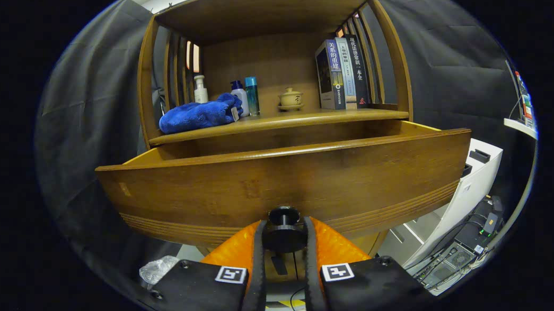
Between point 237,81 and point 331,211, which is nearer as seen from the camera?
point 331,211

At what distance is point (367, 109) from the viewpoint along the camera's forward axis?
1.258 ft

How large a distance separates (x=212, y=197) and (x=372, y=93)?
0.49 metres

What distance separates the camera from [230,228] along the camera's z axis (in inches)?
5.90

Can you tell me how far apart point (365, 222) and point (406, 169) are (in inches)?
2.91

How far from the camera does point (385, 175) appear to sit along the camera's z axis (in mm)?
134

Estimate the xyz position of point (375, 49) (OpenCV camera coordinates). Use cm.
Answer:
(25.4, -32.0, 31.7)

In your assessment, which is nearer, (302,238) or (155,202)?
(302,238)

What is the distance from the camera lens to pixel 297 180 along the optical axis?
134mm

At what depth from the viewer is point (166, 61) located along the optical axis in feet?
1.08

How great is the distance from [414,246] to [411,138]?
1.726 feet

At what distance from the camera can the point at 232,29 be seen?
440 mm

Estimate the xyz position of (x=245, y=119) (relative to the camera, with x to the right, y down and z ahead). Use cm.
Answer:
(-8.5, -11.0, 44.6)

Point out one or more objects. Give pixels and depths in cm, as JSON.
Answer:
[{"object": "blue cloth", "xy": [198, 114], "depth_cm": 32.7}, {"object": "round black knob", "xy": [283, 231], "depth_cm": 10.8}, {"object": "wooden drawer", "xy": [280, 183], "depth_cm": 13.4}, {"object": "small lidded pot", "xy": [291, 98], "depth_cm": 53.4}, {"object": "countertop", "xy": [311, 116], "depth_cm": 32.0}, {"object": "white pump bottle", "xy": [200, 90], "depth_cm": 51.1}]

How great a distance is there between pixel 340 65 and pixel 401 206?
44.5 centimetres

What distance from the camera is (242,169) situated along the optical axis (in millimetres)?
131

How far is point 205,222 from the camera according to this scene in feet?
0.49

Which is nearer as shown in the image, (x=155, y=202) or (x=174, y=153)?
(x=155, y=202)
